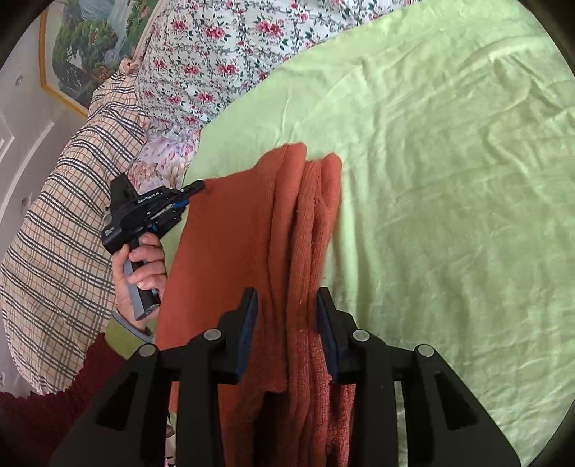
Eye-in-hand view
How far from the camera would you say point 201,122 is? About 60.1 centimeters.
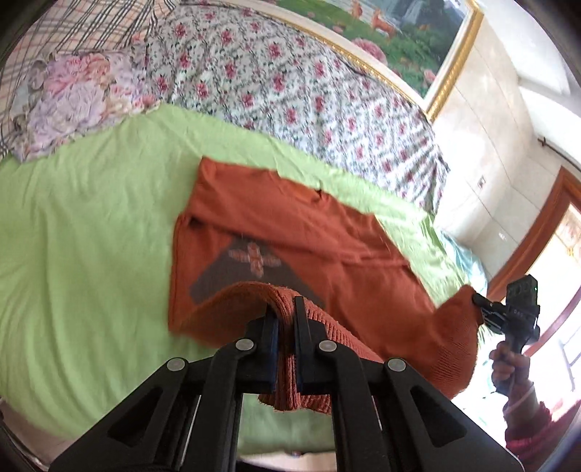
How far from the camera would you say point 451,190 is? About 112.4 centimeters.
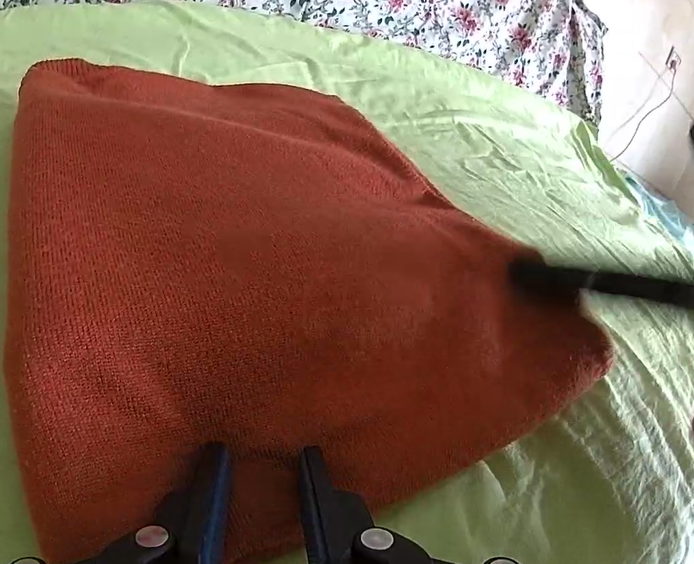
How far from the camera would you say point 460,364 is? About 16.3 centimeters.
